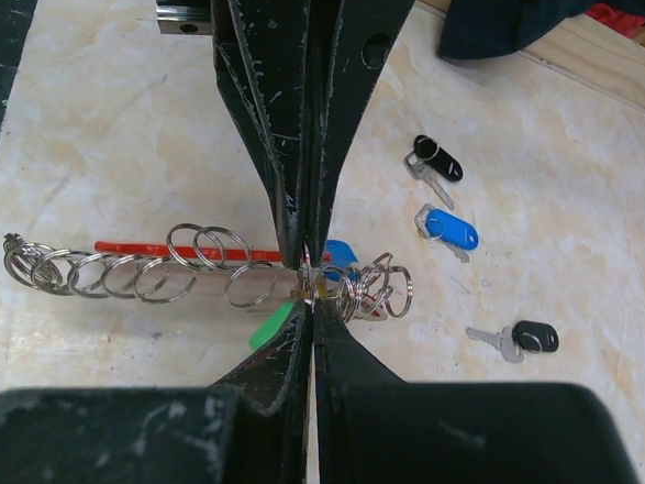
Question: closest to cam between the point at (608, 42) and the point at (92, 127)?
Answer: The point at (92, 127).

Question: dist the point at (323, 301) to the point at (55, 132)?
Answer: Around 0.179 m.

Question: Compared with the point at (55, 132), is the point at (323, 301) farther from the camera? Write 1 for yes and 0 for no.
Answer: 0

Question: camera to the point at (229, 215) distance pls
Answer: Around 0.250 m.

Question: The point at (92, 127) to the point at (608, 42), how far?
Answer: Around 0.458 m.

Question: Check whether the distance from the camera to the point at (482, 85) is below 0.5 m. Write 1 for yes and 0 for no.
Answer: 1

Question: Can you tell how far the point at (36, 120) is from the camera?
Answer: Around 0.222 m.

